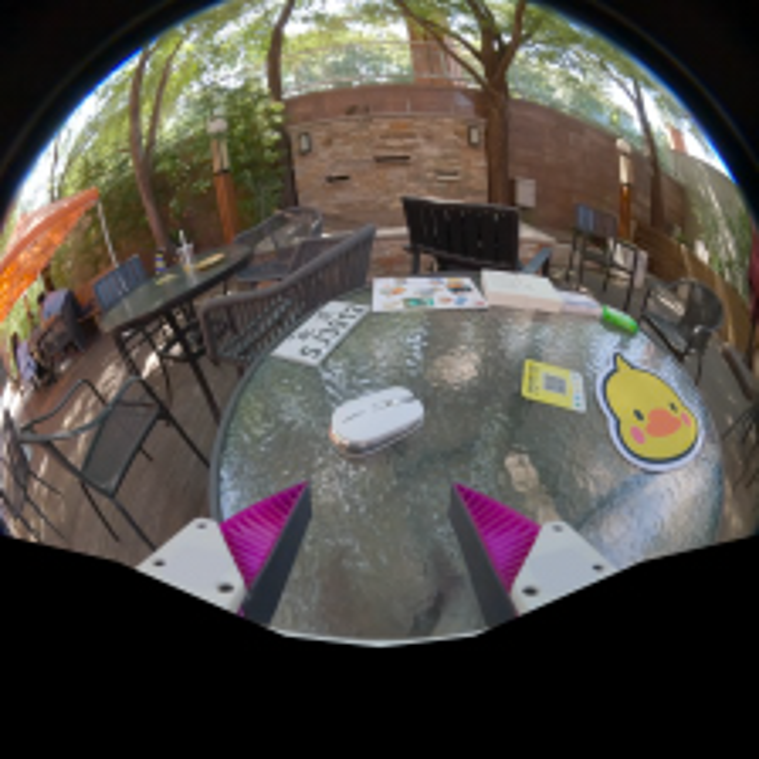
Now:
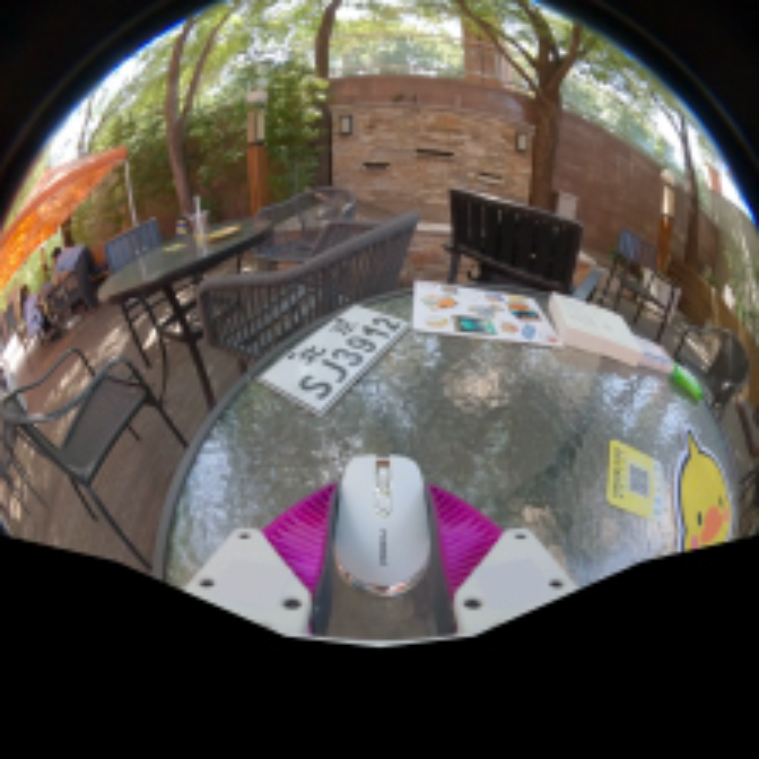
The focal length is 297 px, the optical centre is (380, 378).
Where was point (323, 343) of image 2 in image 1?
[312, 326]
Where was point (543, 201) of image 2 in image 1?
[500, 190]
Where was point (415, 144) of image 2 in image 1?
[372, 153]
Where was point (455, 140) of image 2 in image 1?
[410, 144]
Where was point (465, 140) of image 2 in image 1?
[420, 142]
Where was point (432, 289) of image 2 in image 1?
[386, 282]
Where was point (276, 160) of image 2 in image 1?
[242, 186]
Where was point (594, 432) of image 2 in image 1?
[510, 355]
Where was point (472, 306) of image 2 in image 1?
[417, 290]
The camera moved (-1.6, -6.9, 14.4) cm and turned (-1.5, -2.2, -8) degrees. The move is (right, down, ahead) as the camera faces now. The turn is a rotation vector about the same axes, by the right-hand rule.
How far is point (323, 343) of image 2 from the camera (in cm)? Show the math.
Same point in image 1: (312, 326)
Lens distortion: small
Corrected for the turn = (312, 326) rotated by (1.5, 2.2, 8) degrees = (332, 310)
Shift in y = 310 - 343 = -33 px
Pixels from centre = 310 - 378 = -68 px
Depth = (focal length * move down - pixels from centre * move ahead) / shift = (297 * (-6.9) - (-68) * 14.4) / (-33) = (-2049.3 - (-979.2)) / (-33) = -1070.1 / (-33) = 32.4 cm
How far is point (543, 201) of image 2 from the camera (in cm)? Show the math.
Same point in image 1: (500, 190)
Lens distortion: too large to triangulate
Estimated depth: about 291.0 cm
